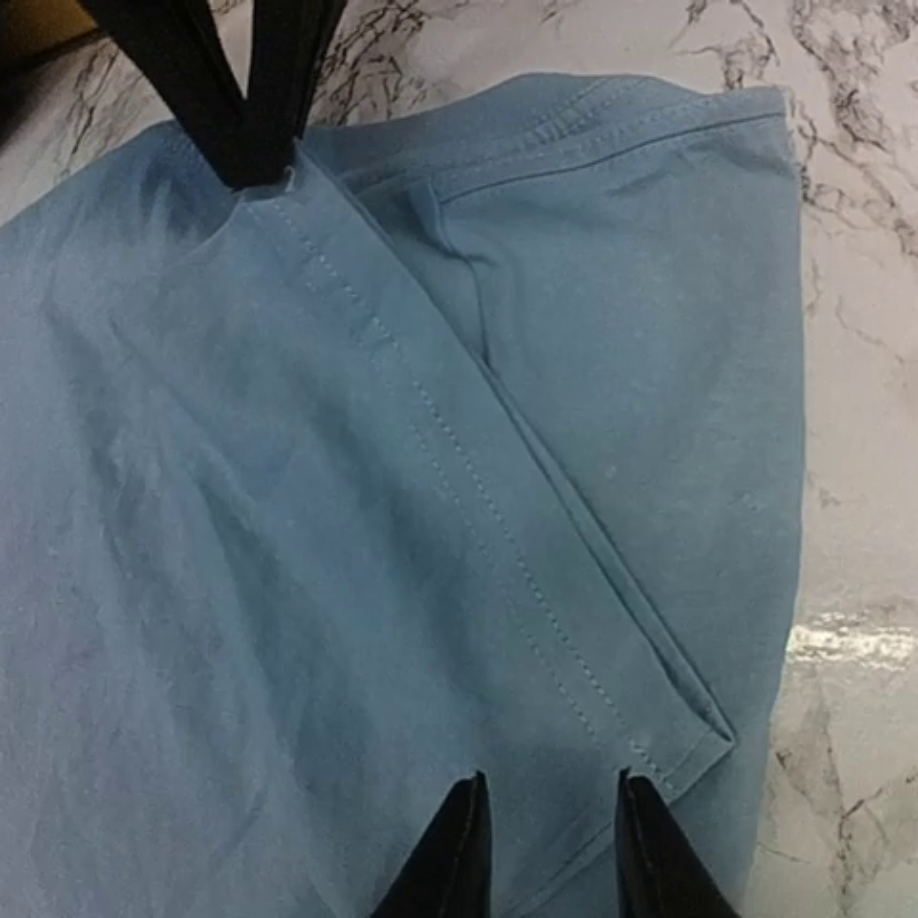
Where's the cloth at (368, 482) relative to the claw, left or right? For the cloth at (368, 482), it's left.
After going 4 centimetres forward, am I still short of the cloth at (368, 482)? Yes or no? yes
